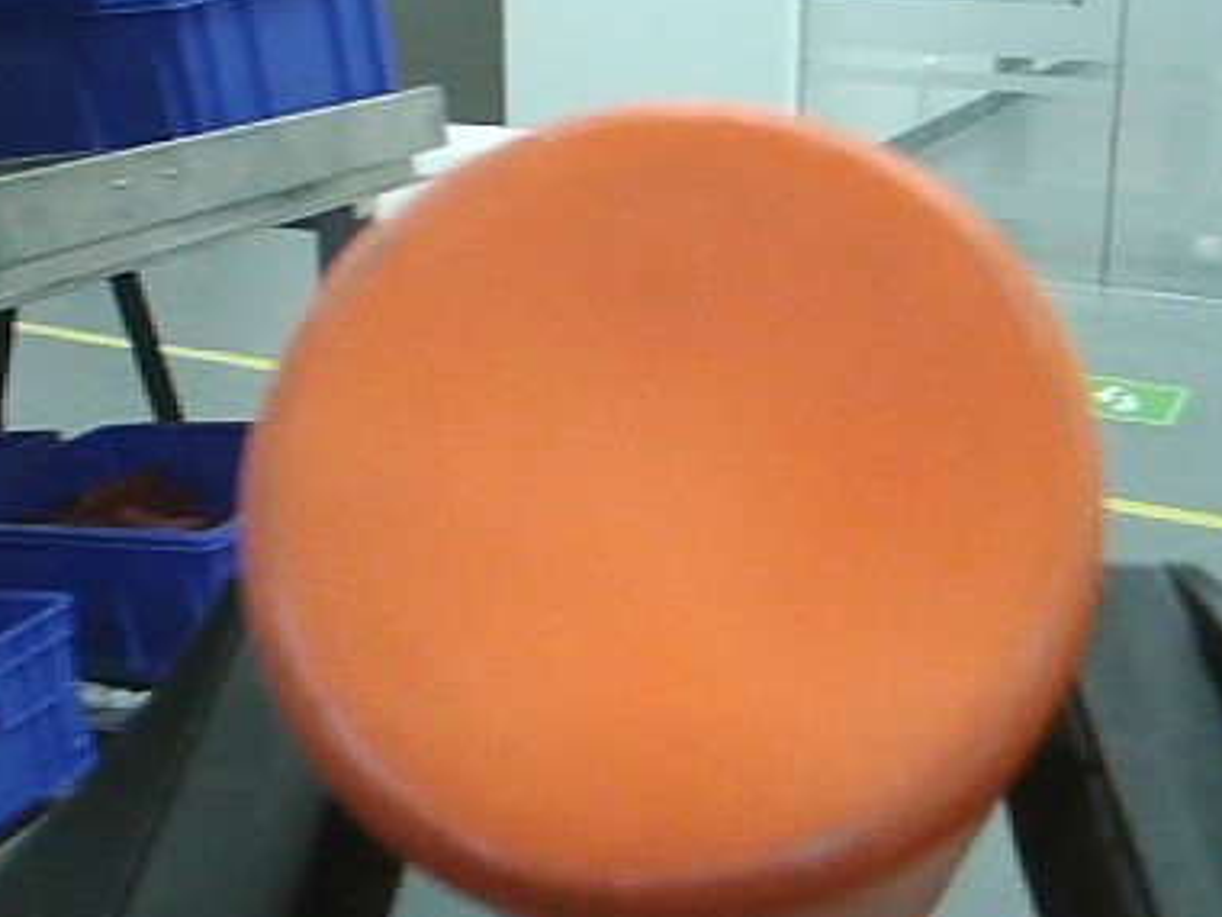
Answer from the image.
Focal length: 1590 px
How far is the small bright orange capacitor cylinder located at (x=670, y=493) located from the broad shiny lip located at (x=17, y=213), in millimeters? The 3D distance between the small bright orange capacitor cylinder located at (x=670, y=493) and the broad shiny lip located at (x=17, y=213) comes to 1039mm.
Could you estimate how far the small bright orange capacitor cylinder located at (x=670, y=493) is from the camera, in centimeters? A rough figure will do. Measured from the camera, the small bright orange capacitor cylinder located at (x=670, y=493) is 8cm away.
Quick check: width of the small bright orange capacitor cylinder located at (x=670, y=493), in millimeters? The estimated width of the small bright orange capacitor cylinder located at (x=670, y=493) is 43mm.
